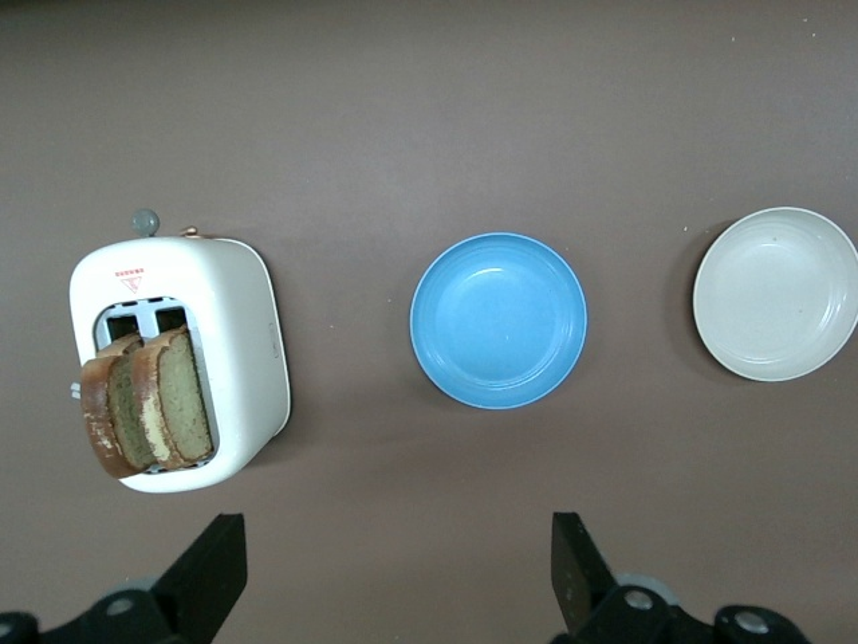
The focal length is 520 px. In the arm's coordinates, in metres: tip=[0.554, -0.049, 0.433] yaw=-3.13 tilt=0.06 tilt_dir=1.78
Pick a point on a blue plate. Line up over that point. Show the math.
Blue plate: pixel (499, 307)
Spot straight below the gripper: (420, 327)
Error right in the image: about 0.090 m
Error up in the image: about 0.020 m
Image right, in the arm's axes = (cos(yaw), sin(yaw)) = (cos(-3.13), sin(-3.13)) = (-1.000, -0.012)
Image up, in the arm's axes = (-sin(yaw), cos(yaw)) = (0.012, -1.000)
Move = error right * image right + error up * image up = 0.090 * (-1.000, -0.012) + 0.020 * (0.012, -1.000) = (-0.090, -0.021) m
New position = tip + move = (0.554, -0.049) + (-0.090, -0.021) = (0.464, -0.070) m
Distance to move = sqrt((-0.090)^2 + (-0.021)^2) = 0.092 m
Already lined up (within 0.02 m)? 0.092 >= 0.02, so no
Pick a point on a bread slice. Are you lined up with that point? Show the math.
Bread slice: pixel (170, 408)
Spot straight below the gripper: (420, 327)
Error right in the image: about -0.189 m
Error up in the image: about -0.030 m
Image right, in the arm's axes = (cos(yaw), sin(yaw)) = (cos(-3.13), sin(-3.13)) = (-1.000, -0.012)
Image up, in the arm's axes = (-sin(yaw), cos(yaw)) = (0.012, -1.000)
Move = error right * image right + error up * image up = -0.189 * (-1.000, -0.012) + (-0.030) * (0.012, -1.000) = (0.189, 0.032) m
New position = tip + move = (0.554, -0.049) + (0.189, 0.032) = (0.743, -0.017) m
Distance to move = sqrt(0.189^2 + 0.032^2) = 0.192 m
Lined up (within 0.02 m)? 0.192 >= 0.02, so no
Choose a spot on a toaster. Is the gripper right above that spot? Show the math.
Toaster: pixel (150, 285)
Spot straight below the gripper: (420, 327)
Error right in the image: about -0.222 m
Error up in the image: about 0.063 m
Image right, in the arm's axes = (cos(yaw), sin(yaw)) = (cos(-3.13), sin(-3.13)) = (-1.000, -0.012)
Image up, in the arm's axes = (-sin(yaw), cos(yaw)) = (0.012, -1.000)
Move = error right * image right + error up * image up = -0.222 * (-1.000, -0.012) + 0.063 * (0.012, -1.000) = (0.223, -0.060) m
New position = tip + move = (0.554, -0.049) + (0.223, -0.060) = (0.777, -0.109) m
Distance to move = sqrt(0.223^2 + (-0.060)^2) = 0.231 m
Lined up (within 0.02 m)? 0.231 >= 0.02, so no
